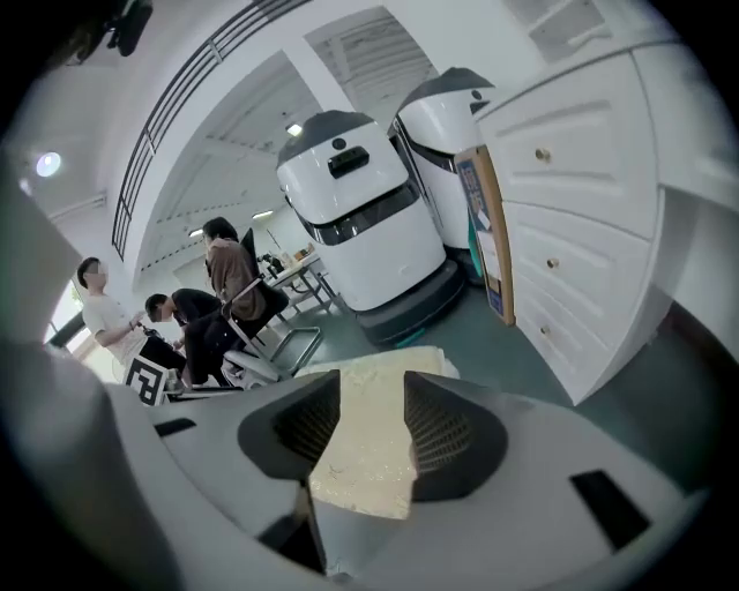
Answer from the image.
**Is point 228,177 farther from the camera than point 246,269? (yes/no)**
yes

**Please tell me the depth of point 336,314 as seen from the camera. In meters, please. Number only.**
1.503

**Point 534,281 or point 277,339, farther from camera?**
point 277,339

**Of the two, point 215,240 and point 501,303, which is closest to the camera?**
point 501,303

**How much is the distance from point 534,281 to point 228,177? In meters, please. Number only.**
4.546

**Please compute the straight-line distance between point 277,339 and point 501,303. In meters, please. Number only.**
2.077

